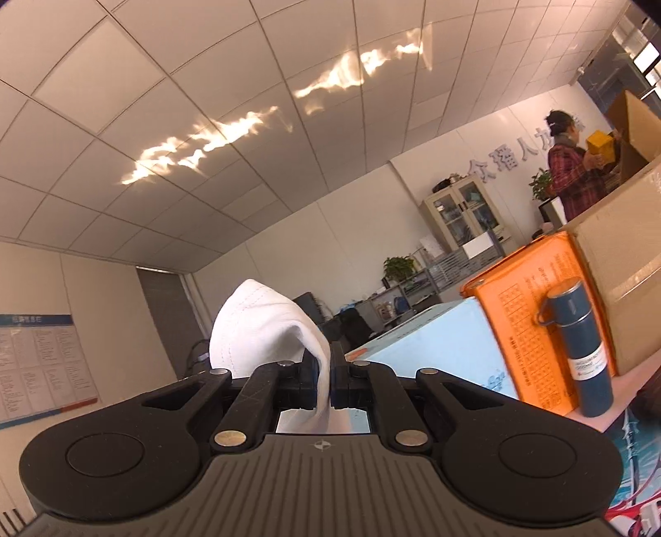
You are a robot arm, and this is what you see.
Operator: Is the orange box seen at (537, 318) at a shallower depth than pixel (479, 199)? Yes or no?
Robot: Yes
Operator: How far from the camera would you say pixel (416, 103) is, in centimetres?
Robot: The camera is 280.7 centimetres from pixel (416, 103).
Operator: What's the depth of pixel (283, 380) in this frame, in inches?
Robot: Close to 3.7 inches.
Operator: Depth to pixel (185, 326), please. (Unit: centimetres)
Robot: Maybe 366.7 centimetres.
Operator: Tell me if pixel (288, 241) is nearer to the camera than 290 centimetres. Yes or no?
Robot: No
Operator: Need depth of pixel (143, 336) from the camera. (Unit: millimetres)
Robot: 2789 millimetres or so.
